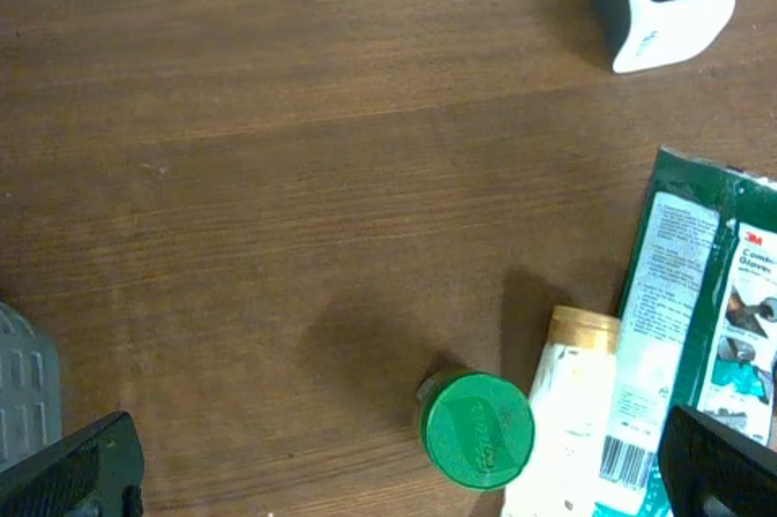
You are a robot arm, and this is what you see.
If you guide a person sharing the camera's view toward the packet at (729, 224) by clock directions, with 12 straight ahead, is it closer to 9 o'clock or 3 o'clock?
3 o'clock
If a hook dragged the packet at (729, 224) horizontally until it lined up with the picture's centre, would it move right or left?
Left
